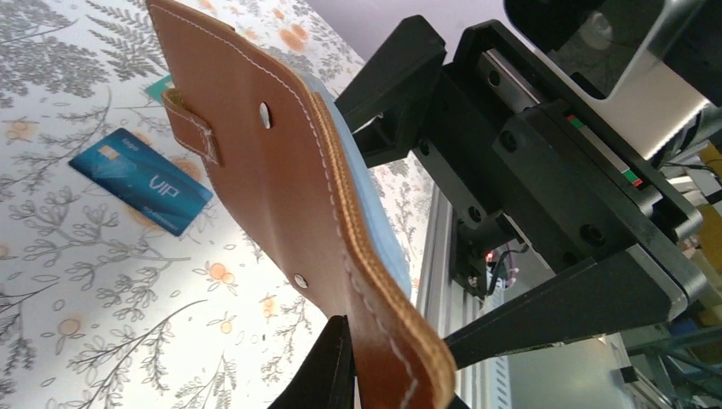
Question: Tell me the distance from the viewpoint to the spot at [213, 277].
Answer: 27.2 centimetres.

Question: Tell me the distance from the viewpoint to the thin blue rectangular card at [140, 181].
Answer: 27.2 centimetres.

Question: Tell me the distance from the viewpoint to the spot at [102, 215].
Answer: 24.2 centimetres.

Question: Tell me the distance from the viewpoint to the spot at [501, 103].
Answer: 14.1 centimetres.

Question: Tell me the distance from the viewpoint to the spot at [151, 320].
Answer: 23.0 centimetres.

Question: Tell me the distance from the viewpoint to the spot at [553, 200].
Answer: 11.8 centimetres.

